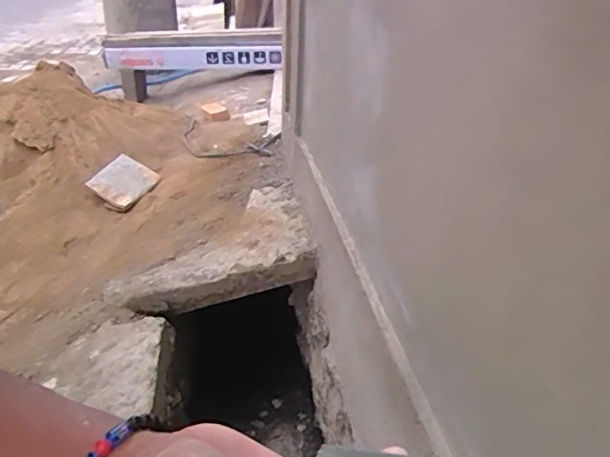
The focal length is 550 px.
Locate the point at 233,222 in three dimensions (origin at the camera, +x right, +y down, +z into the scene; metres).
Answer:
(-0.175, -0.014, 1.351)

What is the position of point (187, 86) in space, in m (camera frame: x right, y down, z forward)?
(-0.602, -0.727, 2.822)

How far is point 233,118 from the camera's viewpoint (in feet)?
7.21

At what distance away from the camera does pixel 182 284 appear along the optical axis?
115.4 centimetres

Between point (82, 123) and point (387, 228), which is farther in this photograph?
point (82, 123)

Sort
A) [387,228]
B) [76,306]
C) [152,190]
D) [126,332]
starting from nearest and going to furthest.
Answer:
1. [387,228]
2. [126,332]
3. [76,306]
4. [152,190]

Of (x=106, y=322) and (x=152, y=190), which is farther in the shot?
(x=152, y=190)

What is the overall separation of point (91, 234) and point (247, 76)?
153.8 cm

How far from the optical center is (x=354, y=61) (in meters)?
0.87

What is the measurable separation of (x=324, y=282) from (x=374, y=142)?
0.38m

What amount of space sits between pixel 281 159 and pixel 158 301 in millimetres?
665

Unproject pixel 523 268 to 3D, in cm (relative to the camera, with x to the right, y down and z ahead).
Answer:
(16.5, 3.1, 41.7)

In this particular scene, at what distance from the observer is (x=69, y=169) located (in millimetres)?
1472

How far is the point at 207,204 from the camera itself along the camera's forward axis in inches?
56.84

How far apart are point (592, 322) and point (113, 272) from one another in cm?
110.5

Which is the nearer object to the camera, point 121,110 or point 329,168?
point 329,168

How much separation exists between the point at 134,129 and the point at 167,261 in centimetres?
57.4

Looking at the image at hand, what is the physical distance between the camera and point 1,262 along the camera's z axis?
1273 mm

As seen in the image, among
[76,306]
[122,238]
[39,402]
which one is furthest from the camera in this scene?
[122,238]

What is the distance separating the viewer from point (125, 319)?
44.17 inches

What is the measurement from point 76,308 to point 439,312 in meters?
0.89

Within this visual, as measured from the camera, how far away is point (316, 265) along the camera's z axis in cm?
114.8

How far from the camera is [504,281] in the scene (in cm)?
44.5
